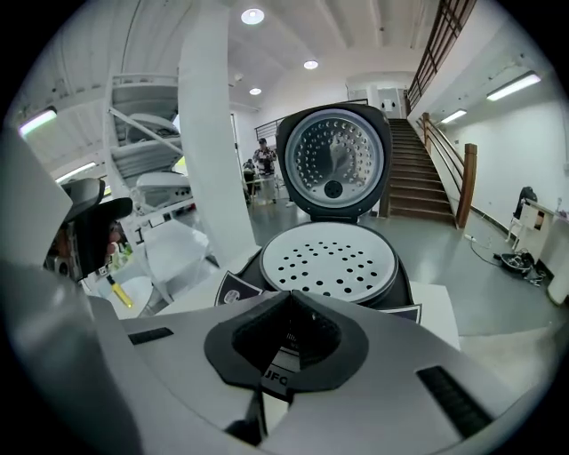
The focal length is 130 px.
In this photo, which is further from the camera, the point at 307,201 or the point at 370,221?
the point at 370,221

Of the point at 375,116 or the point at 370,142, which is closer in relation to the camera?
the point at 375,116

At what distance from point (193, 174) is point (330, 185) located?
2.379 ft

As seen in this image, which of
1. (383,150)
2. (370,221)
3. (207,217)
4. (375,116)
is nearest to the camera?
(375,116)

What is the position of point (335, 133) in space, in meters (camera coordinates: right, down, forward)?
(0.099, -0.204, 0.254)

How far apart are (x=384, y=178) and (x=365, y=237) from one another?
0.488 feet

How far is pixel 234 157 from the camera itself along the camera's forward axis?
71.4 cm

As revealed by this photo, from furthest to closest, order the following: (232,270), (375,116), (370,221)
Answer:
(370,221) > (232,270) > (375,116)

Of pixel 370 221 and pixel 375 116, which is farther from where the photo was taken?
pixel 370 221

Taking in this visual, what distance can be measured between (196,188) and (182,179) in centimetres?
23.2

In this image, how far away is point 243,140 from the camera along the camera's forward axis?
5928mm

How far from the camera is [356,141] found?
0.816 ft

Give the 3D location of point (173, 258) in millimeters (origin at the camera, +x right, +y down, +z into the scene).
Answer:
(-940, 259, 863)

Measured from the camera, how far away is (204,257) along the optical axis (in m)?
0.882

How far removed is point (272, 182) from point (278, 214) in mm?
930

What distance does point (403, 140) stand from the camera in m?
2.848

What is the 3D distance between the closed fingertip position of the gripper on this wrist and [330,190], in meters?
0.283

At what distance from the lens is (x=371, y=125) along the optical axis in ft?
0.695

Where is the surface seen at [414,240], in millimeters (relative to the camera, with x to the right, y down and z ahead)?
(1466, 170, 1252)

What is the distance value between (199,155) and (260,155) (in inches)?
110.53

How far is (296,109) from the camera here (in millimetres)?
5221

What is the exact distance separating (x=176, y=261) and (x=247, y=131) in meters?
7.415

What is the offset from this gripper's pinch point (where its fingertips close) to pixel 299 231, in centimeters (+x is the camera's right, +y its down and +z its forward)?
(2.7, -4.0, 20.8)

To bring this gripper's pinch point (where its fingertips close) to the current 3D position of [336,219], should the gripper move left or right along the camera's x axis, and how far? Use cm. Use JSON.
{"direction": "right", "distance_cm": 12.6}

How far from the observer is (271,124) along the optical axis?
5.930m

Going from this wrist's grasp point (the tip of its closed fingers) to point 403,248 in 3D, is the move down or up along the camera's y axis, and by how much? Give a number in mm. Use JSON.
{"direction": "down", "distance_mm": 187}

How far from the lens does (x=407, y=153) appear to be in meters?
2.498
